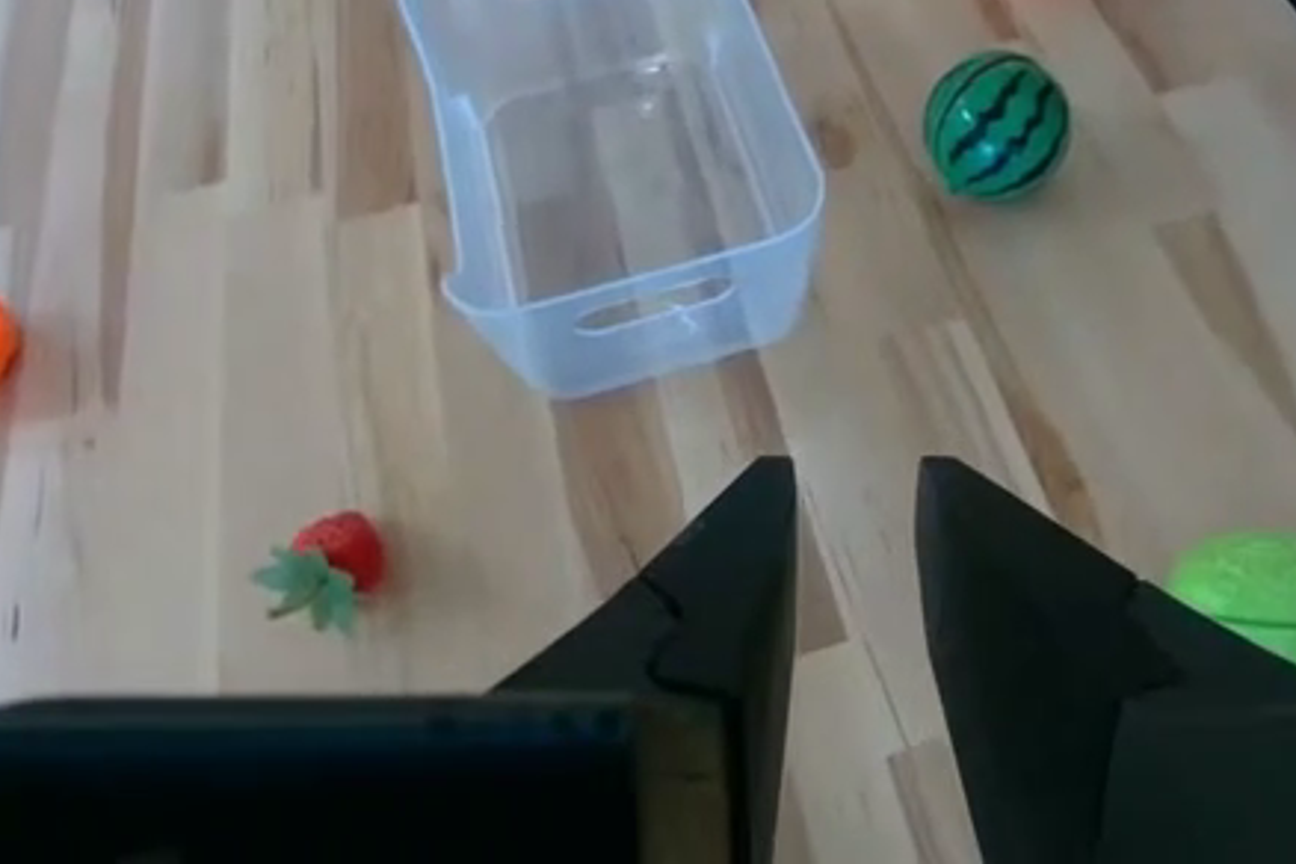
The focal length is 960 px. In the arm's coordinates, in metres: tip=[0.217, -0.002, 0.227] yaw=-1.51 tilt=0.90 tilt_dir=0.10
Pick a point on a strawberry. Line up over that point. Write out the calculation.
Strawberry: at (326, 569)
Where the gripper would land: (863, 785)
Offset right in the image ≈ -0.183 m
Offset up in the image ≈ 0.066 m
Image right, in the arm's axes = (cos(yaw), sin(yaw)) = (cos(-1.51), sin(-1.51)) = (0.061, -0.998)
Image up, in the arm's axes = (-sin(yaw), cos(yaw)) = (0.998, 0.061)
Move = offset right * image right + offset up * image up = -0.183 * (0.061, -0.998) + 0.066 * (0.998, 0.061) = (0.055, 0.187) m
Target = tip + move = (0.217, -0.002) + (0.055, 0.187) = (0.272, 0.185) m
Length of the move = sqrt(0.055^2 + 0.187^2) = 0.195 m
Lined up to begin with (within 0.02 m)? 0.195 >= 0.02, so no
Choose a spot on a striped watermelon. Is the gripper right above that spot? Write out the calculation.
Striped watermelon: at (998, 105)
Where the gripper would land: (863, 785)
Offset right in the image ≈ 0.067 m
Offset up in the image ≈ 0.248 m
Image right, in the arm's axes = (cos(yaw), sin(yaw)) = (cos(-1.51), sin(-1.51)) = (0.061, -0.998)
Image up, in the arm's axes = (-sin(yaw), cos(yaw)) = (0.998, 0.061)
Move = offset right * image right + offset up * image up = 0.067 * (0.061, -0.998) + 0.248 * (0.998, 0.061) = (0.252, -0.052) m
Target = tip + move = (0.217, -0.002) + (0.252, -0.052) = (0.469, -0.054) m
Length of the move = sqrt(0.252^2 + (-0.052)^2) = 0.257 m
Lined up (within 0.02 m)? 0.257 >= 0.02, so no
